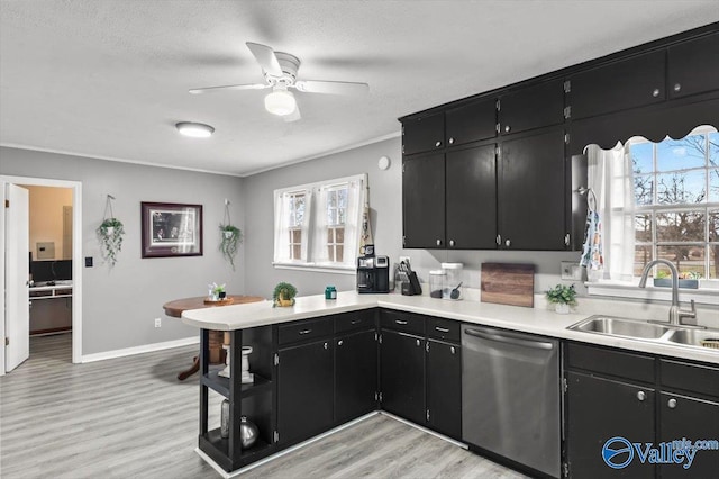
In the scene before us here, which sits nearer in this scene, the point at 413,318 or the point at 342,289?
the point at 413,318

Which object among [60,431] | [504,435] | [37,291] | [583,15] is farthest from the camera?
[37,291]

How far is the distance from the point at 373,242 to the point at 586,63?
2472mm

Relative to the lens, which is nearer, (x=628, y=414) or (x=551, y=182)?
(x=628, y=414)

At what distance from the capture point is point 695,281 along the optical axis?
2465mm

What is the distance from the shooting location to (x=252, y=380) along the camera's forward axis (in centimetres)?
274

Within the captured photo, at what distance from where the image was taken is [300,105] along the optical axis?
3.25m

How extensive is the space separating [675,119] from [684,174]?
53 centimetres

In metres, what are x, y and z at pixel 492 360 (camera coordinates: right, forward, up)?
(0.87, 2.65, -0.79)

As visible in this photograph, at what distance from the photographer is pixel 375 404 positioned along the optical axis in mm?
3396

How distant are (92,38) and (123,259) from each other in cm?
373

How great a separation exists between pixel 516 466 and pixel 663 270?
158 centimetres

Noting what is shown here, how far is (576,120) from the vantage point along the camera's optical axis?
2.61 metres

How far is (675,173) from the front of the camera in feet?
8.54

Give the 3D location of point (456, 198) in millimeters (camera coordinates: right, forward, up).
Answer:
(781, 3262, 330)

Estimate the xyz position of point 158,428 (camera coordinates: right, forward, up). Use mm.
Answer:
(-1561, 3160, -1474)

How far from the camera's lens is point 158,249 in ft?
18.2

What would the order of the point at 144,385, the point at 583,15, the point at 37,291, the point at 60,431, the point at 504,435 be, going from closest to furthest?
the point at 583,15 → the point at 504,435 → the point at 60,431 → the point at 144,385 → the point at 37,291

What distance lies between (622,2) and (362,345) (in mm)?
2694

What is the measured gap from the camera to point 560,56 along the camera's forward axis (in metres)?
2.46

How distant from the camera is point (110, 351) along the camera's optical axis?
511 centimetres

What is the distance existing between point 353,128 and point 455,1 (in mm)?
2084

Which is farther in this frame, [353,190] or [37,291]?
[37,291]
